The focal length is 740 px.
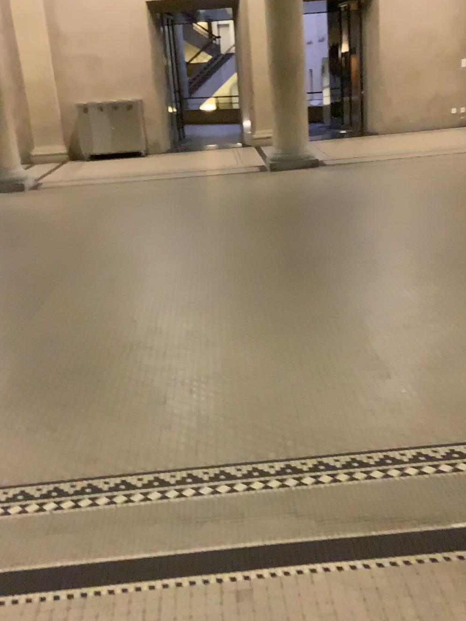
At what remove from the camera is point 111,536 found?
7.89ft

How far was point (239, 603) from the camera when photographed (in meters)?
2.04

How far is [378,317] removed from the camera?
4215mm

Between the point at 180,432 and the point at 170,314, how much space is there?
1599 mm

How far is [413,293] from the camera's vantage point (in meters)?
4.57

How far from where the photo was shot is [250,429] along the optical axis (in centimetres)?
305

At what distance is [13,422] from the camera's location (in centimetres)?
331

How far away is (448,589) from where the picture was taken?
6.61ft

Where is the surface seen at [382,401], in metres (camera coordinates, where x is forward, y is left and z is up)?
(3.19, -0.65, -0.39)

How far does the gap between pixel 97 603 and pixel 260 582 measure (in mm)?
470

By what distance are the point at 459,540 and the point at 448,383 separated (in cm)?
118

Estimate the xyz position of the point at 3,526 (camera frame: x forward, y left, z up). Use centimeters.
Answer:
(252, 79, -74)

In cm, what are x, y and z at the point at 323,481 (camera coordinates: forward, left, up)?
(262, -32, -61)

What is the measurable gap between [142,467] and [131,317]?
6.07 feet

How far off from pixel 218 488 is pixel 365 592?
0.75 metres

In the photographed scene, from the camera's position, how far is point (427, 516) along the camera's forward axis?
7.72ft

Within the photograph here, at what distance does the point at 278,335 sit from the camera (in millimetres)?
4084
